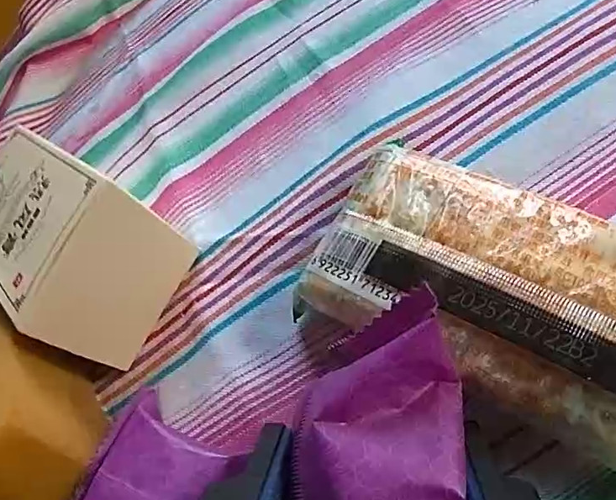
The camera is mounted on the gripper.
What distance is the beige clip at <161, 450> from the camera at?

No beige clip in view, so I can't say.

i need the depth for the point at <271, 486>

~9.0 centimetres

Depth reading at the purple packet at <382, 471>?

~8.0 centimetres

